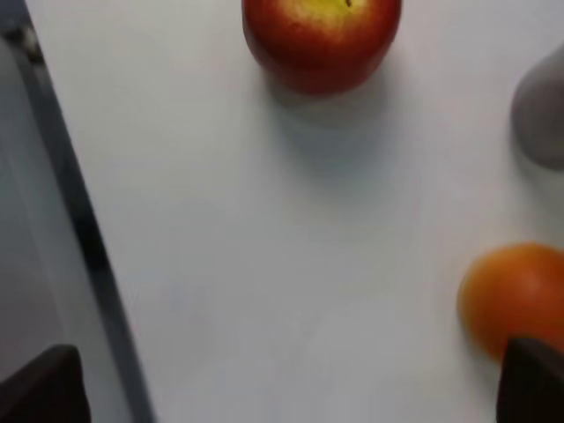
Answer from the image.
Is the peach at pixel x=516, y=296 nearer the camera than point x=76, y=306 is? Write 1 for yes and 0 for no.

1

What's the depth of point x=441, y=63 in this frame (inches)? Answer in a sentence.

Point x=441, y=63 appears at a camera distance of 12.1 inches.

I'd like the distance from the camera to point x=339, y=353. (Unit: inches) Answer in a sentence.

The distance from the camera to point x=339, y=353 is 12.7 inches.

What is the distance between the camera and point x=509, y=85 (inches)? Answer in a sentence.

From the lens, point x=509, y=85 is about 12.0 inches away.

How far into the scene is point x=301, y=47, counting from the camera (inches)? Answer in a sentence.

The distance from the camera to point x=301, y=47 is 9.4 inches.

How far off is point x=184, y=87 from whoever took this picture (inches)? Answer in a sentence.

The depth of point x=184, y=87 is 12.2 inches.

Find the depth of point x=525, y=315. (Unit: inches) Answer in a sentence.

The distance from the camera to point x=525, y=315 is 10.6 inches.

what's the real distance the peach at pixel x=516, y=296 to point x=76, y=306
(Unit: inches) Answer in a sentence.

The Euclidean distance from the peach at pixel x=516, y=296 to point x=76, y=306 measures 9.8 inches.

